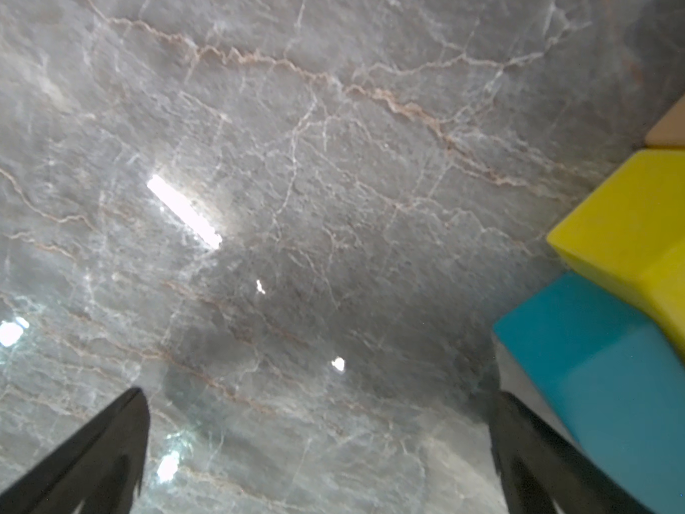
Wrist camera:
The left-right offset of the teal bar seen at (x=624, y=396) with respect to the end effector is 0.06 m right.
